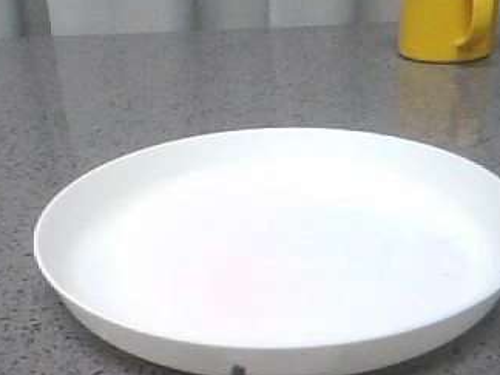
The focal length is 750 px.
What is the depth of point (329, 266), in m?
0.288
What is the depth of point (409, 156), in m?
0.342
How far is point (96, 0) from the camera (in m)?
0.673
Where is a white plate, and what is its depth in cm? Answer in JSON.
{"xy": [284, 244], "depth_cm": 30.7}
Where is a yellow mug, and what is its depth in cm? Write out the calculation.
Position in the image: (454, 0)
Opposite edges: (402, 3), (497, 3)
Span in the image = 497 - 402 = 95 px
Physical span: about 6.8 cm
Distance from the camera = focal length * physical span / span in the image = 750 * 6.8 / 95 = 53.7 cm
